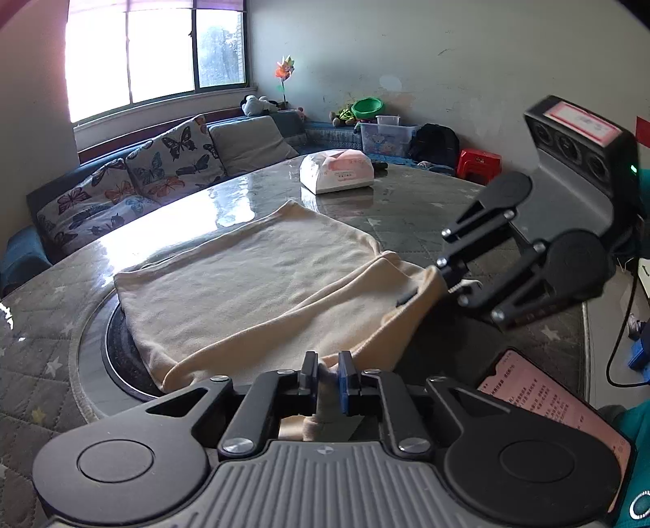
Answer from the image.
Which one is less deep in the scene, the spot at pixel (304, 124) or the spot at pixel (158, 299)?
the spot at pixel (158, 299)
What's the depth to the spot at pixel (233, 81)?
About 265.2 centimeters from the camera.
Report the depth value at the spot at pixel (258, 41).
Approximately 240.7 centimeters.
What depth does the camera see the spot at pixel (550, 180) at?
The camera is 16.7 centimeters from the spot at pixel (550, 180).
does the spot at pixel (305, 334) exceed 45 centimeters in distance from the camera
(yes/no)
No.
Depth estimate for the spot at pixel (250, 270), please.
It's roughly 33.0 centimeters from the lens.
